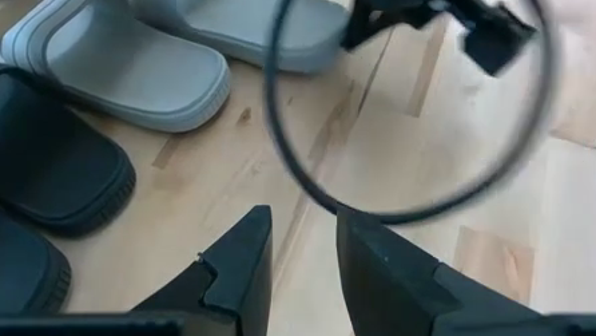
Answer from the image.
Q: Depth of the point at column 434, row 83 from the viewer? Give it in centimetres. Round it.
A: The point at column 434, row 83 lies at roughly 36 cm from the camera.
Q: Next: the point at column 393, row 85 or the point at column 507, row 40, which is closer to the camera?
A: Between the point at column 393, row 85 and the point at column 507, row 40, the one closer to the camera is the point at column 507, row 40.
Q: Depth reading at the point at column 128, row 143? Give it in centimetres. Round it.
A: Along the camera's viewing axis, the point at column 128, row 143 is 33 cm out.
